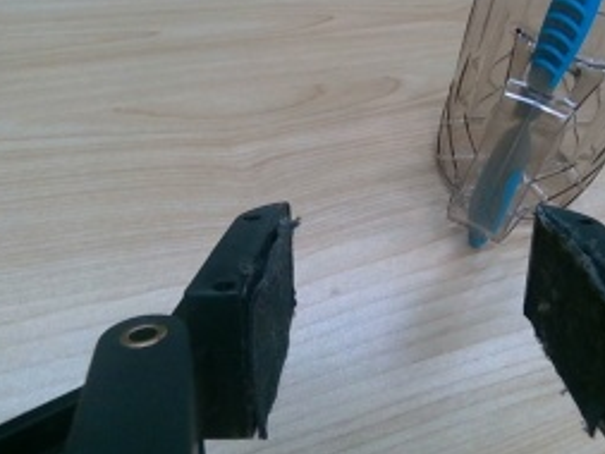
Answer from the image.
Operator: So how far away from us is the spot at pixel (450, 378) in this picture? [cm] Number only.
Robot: 17.7
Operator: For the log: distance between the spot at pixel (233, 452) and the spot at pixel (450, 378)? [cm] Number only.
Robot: 7.6
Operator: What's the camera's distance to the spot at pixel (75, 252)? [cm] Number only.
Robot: 20.1
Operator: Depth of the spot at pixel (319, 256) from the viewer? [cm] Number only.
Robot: 20.4
